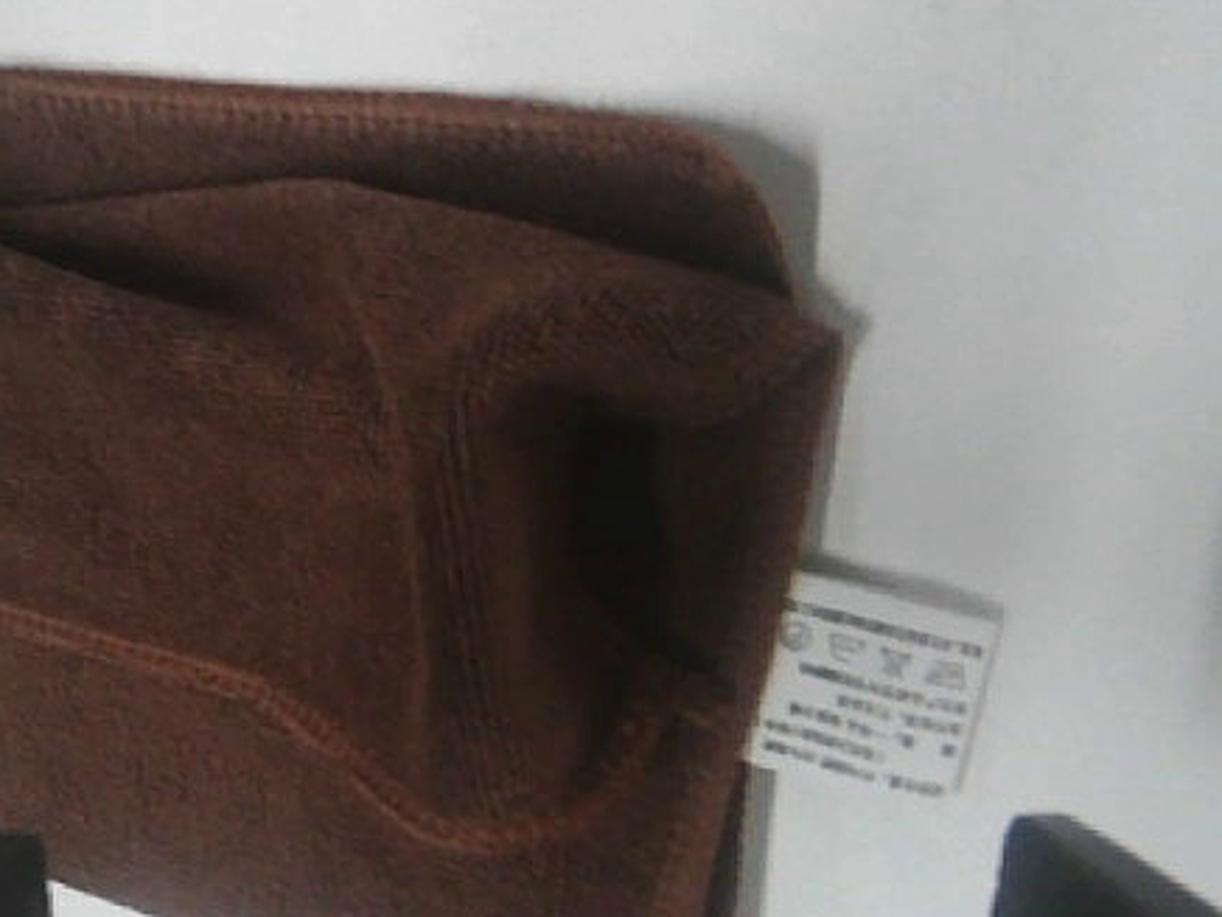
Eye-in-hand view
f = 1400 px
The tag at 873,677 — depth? 17.6 centimeters
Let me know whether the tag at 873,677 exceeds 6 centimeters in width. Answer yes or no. No
